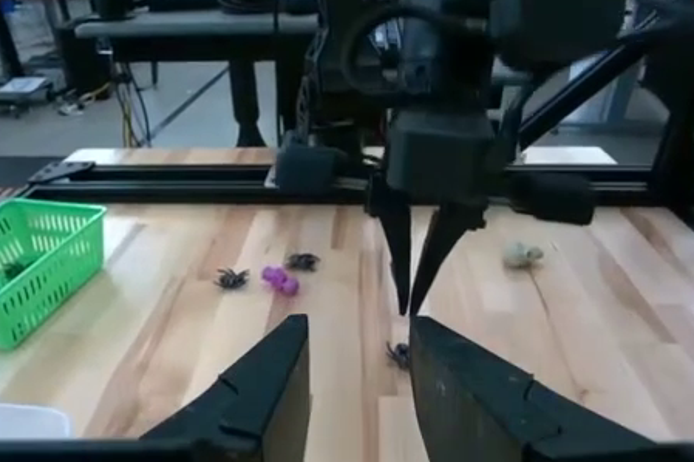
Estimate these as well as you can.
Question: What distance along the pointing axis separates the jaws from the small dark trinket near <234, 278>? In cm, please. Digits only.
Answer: 31.6

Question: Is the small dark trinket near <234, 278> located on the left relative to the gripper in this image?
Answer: Yes

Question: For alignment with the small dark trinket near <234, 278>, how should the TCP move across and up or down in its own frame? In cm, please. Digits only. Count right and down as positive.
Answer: -8.4, 12.2

